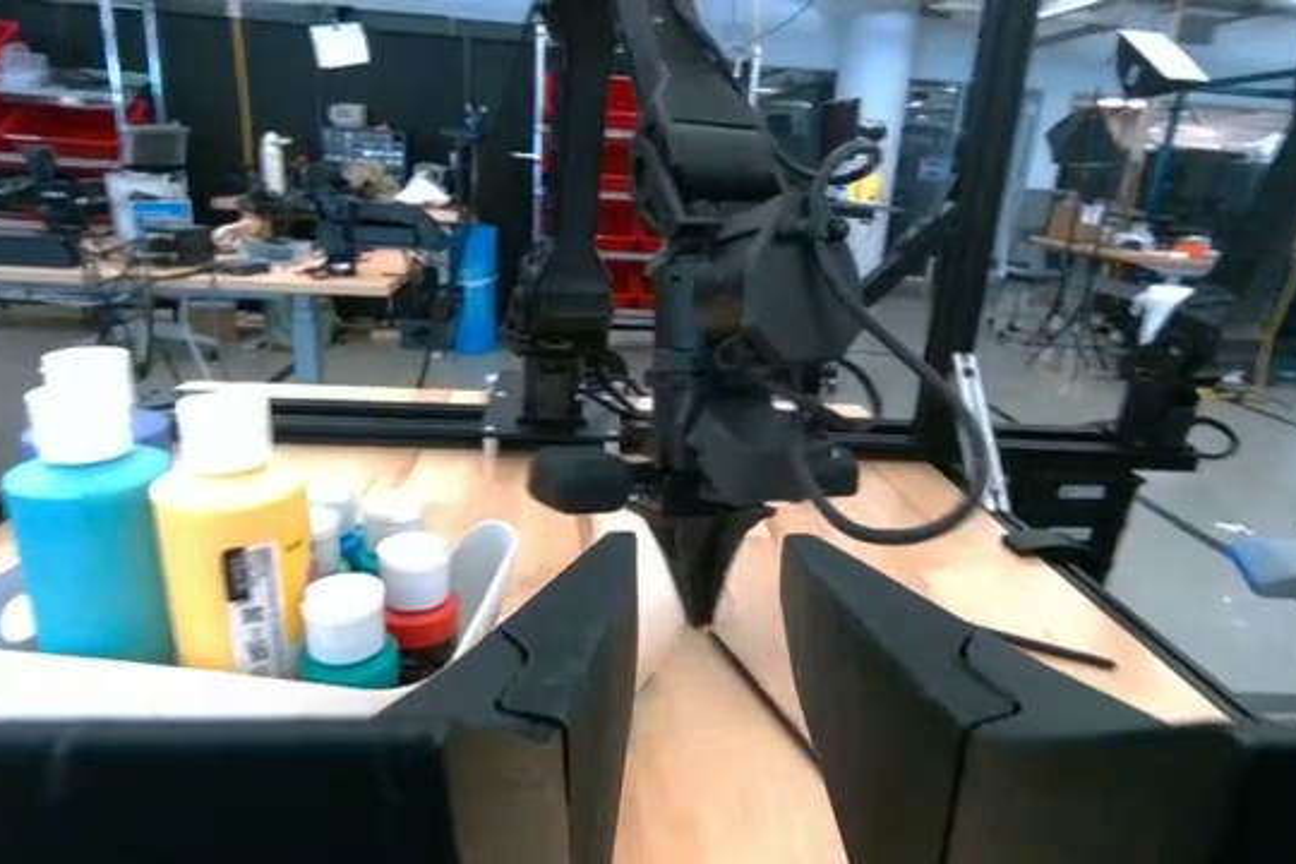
the yellow bottle at (229, 502) depth	25.1 cm
the yellow bottle at (229, 502) max extent	9.6 cm
